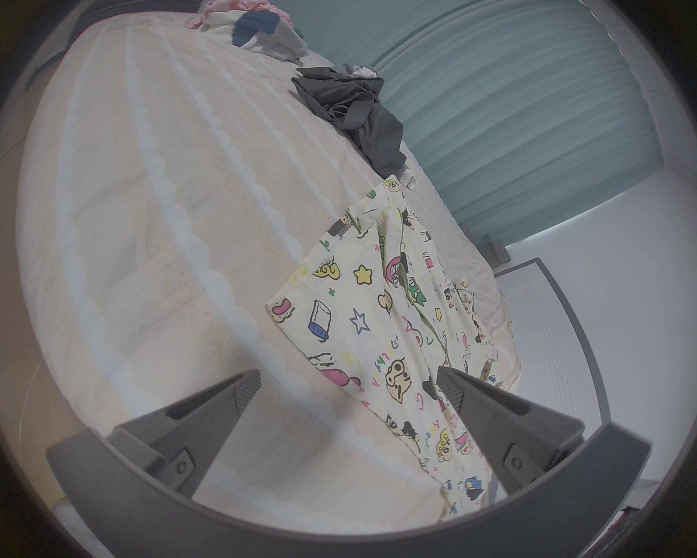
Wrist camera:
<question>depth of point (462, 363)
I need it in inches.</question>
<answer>12.1 inches.</answer>
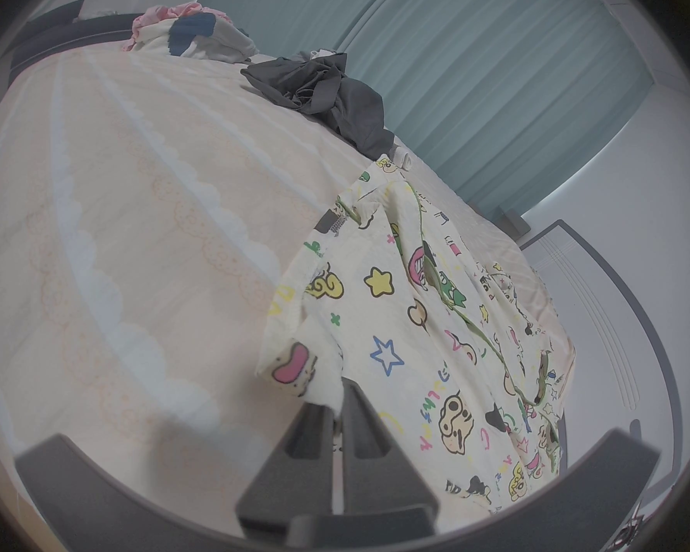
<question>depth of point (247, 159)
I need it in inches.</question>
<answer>5.6 inches.</answer>
